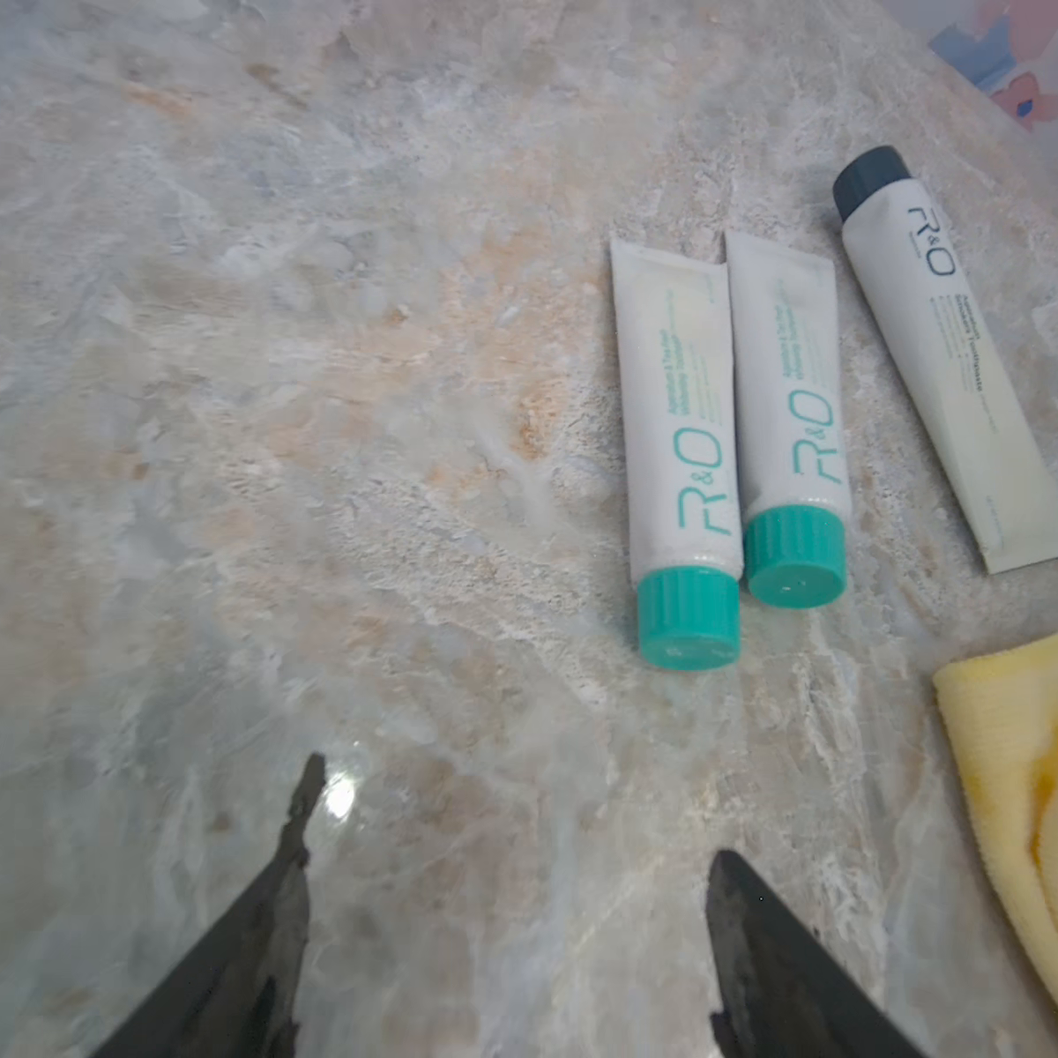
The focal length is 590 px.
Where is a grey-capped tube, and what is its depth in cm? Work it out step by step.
Pixel: (949, 367)
Edges: (861, 153), (1030, 564)
Apparent span = sqrt((1030 - 861)^2 + (564 - 153)^2) = 444 px
Physical span: about 17.4 cm
Distance from the camera = focal length * physical span / apparent span = 590 * 17.4 / 444 = 23.1 cm
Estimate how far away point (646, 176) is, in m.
0.261
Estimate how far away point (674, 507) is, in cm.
17.6
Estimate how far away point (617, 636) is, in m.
0.178
